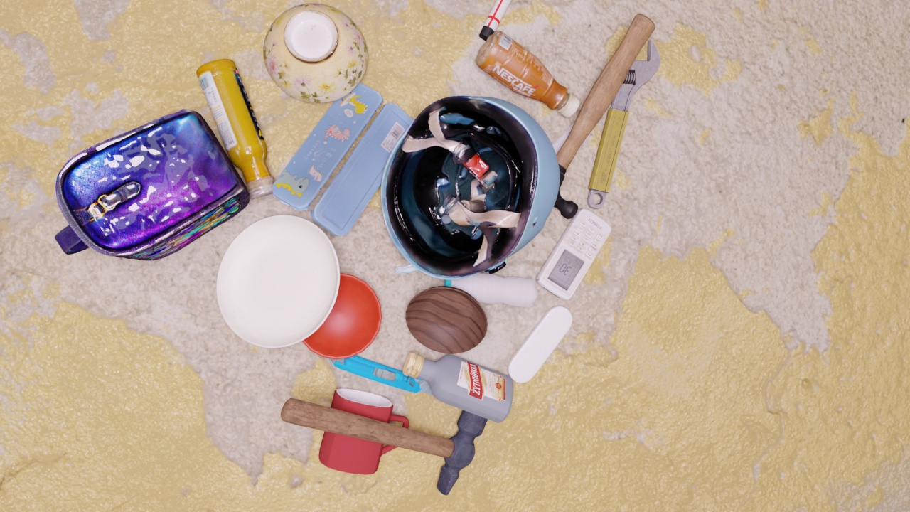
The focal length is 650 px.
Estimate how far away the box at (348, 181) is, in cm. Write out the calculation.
Opposite edges: (393, 103), (314, 220)
Real span across the view ≈ 19.7 cm
Span in pixels = sqrt((393 - 314)^2 + (220 - 103)^2) = 141 px
Depth = focal length * real span / span in pixels = 650 * 19.7 / 141 = 90.8 cm
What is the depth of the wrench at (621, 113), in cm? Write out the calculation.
Opposite edges: (652, 41), (587, 203)
Real span across the view ≈ 26.9 cm
Span in pixels = sqrt((652 - 587)^2 + (203 - 41)^2) = 175 px
Depth = focal length * real span / span in pixels = 650 * 26.9 / 175 = 99.9 cm
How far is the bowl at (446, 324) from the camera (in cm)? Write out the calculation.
Opposite edges: (405, 320), (487, 320)
Real span across the view ≈ 11.8 cm
Span in pixels = 487 - 405 = 82 px
Depth = focal length * real span / span in pixels = 650 * 11.8 / 82 = 93.5 cm
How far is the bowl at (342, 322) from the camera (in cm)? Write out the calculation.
Opposite edges: (364, 280), (322, 356)
Real span across the view ≈ 12.5 cm
Span in pixels = sqrt((364 - 322)^2 + (356 - 280)^2) = 87 px
Depth = focal length * real span / span in pixels = 650 * 12.5 / 87 = 93.4 cm
